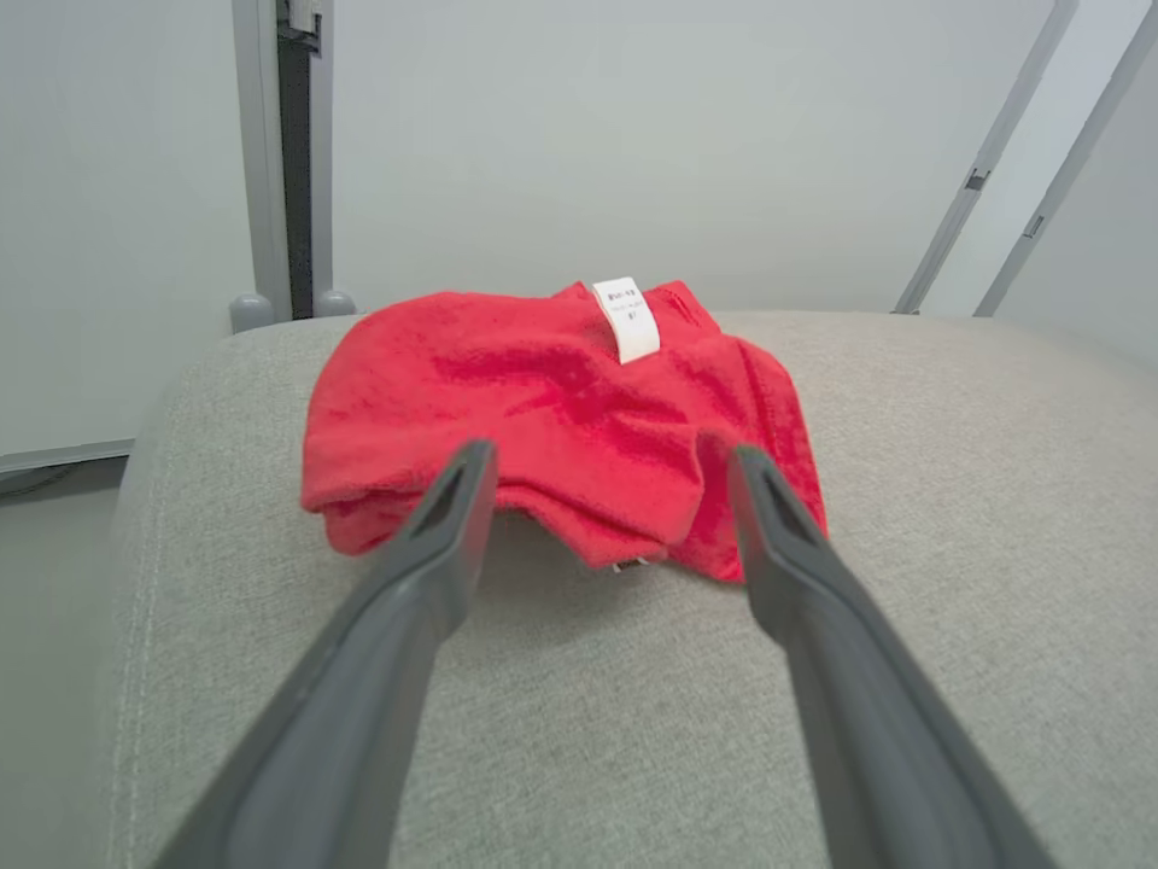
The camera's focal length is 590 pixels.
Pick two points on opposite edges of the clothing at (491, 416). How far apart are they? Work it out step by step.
Actual size ~ 18.7 cm
Endpoints: (312, 403), (807, 439)
Size in the image = sqrt((807 - 312)**2 + (439 - 403)**2) = 496 px
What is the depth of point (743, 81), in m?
0.724
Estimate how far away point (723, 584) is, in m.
0.237
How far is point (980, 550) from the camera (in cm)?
29.4
